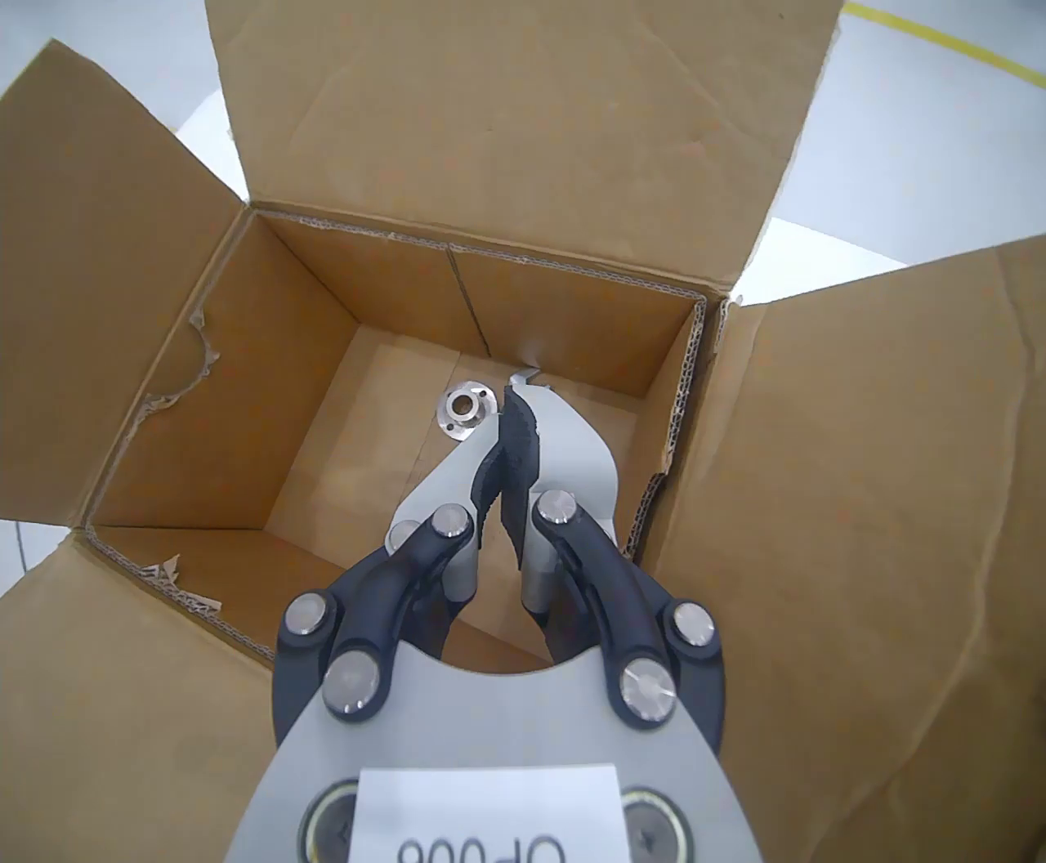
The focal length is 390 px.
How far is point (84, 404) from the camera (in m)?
0.20
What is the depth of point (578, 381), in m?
0.35
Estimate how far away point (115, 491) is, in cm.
22.4
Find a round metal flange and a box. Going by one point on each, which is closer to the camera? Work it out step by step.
Round metal flange: pixel (467, 403), depth ~ 35.4 cm
Box: pixel (477, 190), depth ~ 19.8 cm
Compare the depths: 19.8 < 35.4
Closer: box
